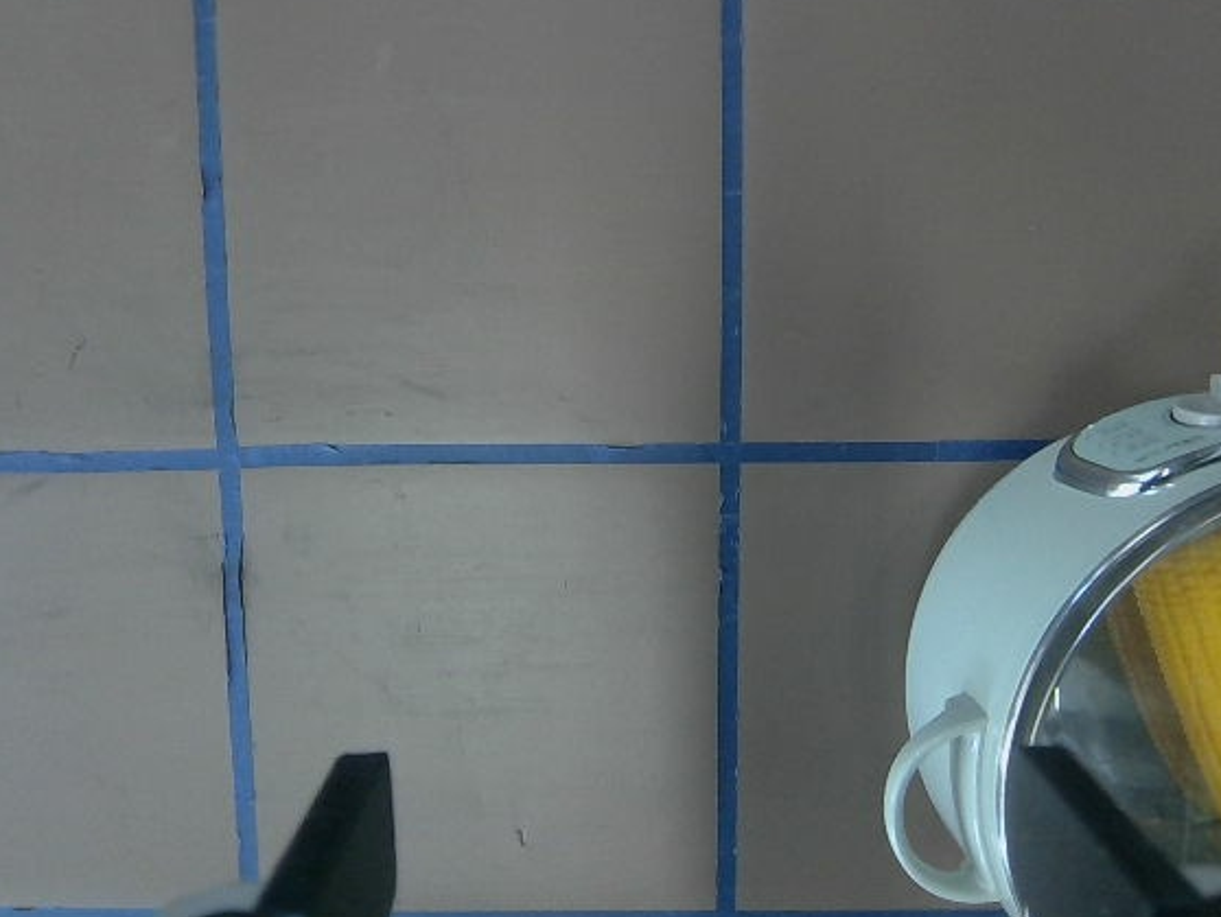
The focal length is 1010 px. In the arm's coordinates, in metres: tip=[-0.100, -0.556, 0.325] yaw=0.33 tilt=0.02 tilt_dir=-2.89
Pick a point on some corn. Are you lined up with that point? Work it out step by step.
Corn: pixel (1213, 611)
Going straight down, the gripper lands at: (655, 457)
Gap right in the picture ≈ 0.213 m
Gap up in the picture ≈ -0.047 m
Picture right, in the arm's axes = (cos(yaw), sin(yaw)) = (cos(0.33), sin(0.33)) = (0.946, 0.324)
Picture up, in the arm's axes = (-sin(yaw), cos(yaw)) = (-0.324, 0.946)
Move = gap right × picture right + gap up × picture up = 0.213 × (0.946, 0.324) + (-0.047) × (-0.324, 0.946) = (0.217, 0.025) m
Target = tip + move = (-0.100, -0.556) + (0.217, 0.025) = (0.117, -0.531) m
Distance to move = √(0.217² + 0.025²) = 0.218 m
Lined up (within 0.02 m)? 0.218 ≥ 0.02, so no
